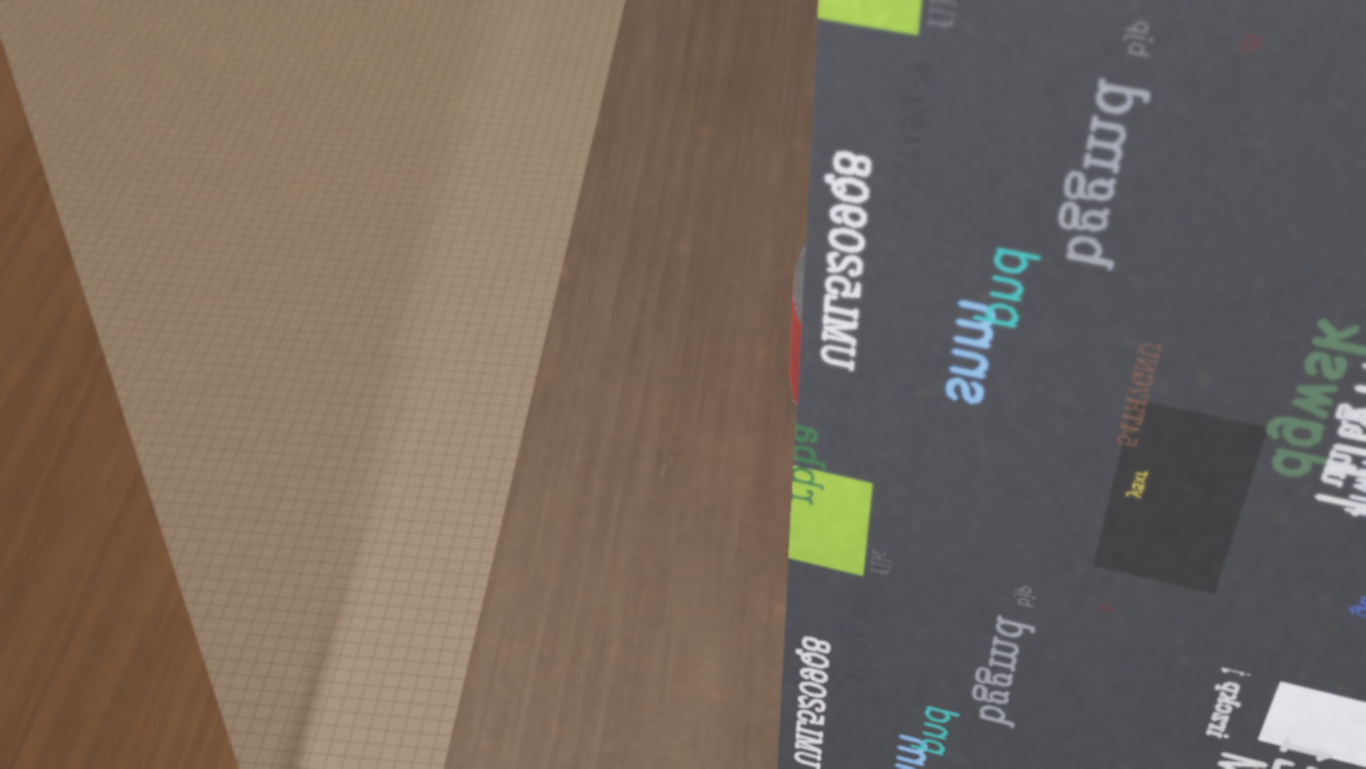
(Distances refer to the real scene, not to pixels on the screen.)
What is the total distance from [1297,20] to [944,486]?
0.075 meters

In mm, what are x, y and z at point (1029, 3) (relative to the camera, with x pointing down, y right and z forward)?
(-36, 33, 166)

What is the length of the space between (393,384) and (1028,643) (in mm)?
1233

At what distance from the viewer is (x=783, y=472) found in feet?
1.324

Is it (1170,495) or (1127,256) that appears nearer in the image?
(1127,256)

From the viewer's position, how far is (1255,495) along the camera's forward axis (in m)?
0.199

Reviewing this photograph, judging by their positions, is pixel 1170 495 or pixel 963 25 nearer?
pixel 963 25

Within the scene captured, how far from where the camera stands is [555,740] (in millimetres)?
352

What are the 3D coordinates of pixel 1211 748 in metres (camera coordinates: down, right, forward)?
(0.048, 0.069, 0.232)

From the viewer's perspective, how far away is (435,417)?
1.403m

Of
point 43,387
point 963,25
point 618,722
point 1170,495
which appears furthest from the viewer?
point 43,387

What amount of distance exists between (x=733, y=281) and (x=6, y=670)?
42.4 cm

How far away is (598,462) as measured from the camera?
0.406 metres

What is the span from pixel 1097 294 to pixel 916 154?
0.97 inches

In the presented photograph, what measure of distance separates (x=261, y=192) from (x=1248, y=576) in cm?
148.3

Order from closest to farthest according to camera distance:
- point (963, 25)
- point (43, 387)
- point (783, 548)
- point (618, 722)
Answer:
point (963, 25)
point (618, 722)
point (783, 548)
point (43, 387)

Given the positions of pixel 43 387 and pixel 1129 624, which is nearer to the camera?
pixel 1129 624

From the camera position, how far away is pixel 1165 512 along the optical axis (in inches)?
8.08

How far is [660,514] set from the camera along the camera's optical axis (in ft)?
1.295

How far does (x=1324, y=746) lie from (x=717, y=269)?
0.252 metres

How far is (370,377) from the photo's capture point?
1436 mm

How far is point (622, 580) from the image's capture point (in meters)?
0.381

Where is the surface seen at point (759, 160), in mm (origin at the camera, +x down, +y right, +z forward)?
(-62, 21, 486)
